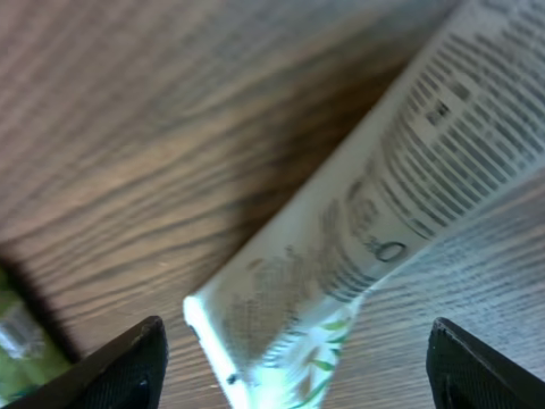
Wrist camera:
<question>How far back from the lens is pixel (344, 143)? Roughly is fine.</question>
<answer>5 inches.</answer>
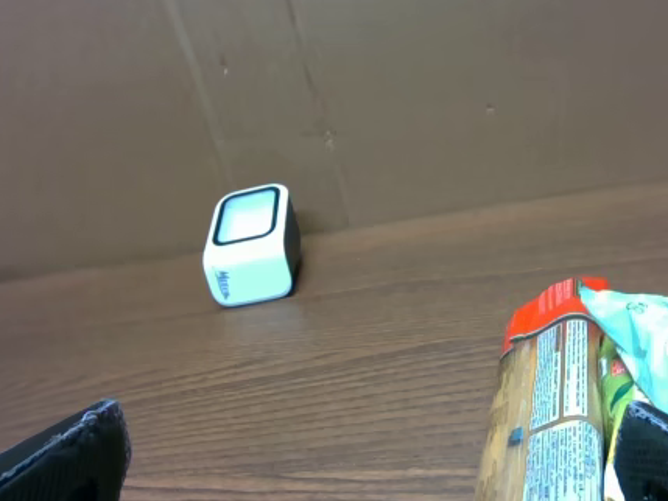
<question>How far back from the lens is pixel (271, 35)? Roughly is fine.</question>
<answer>23 inches.</answer>
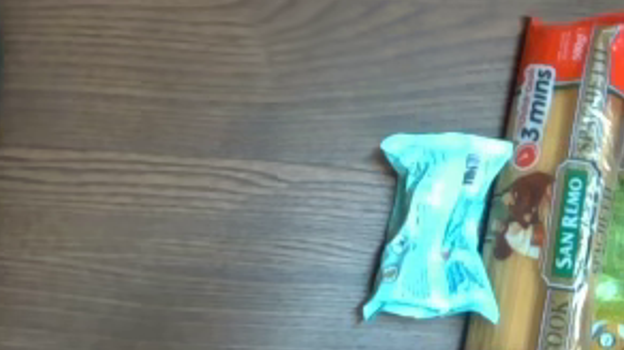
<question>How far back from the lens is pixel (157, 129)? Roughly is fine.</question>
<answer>19 inches.</answer>
